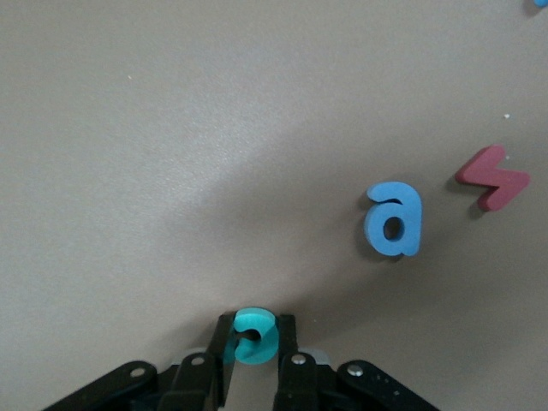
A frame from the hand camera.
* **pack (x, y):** Pack not found.
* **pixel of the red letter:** <493, 178>
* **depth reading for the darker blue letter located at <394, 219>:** 15.4 cm.
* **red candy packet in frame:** Nope.
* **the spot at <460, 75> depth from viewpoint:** 15.0 cm.
